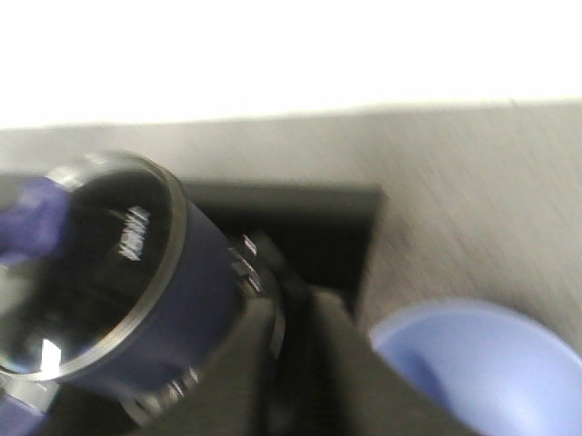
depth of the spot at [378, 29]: 0.422 m.
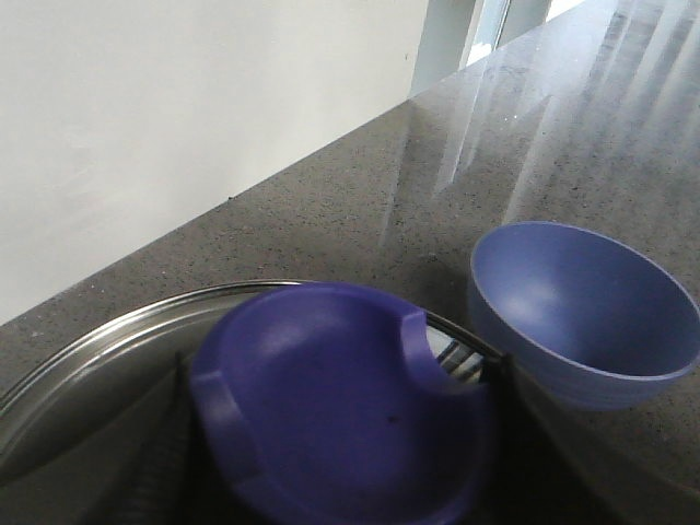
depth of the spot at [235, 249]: 0.445 m.
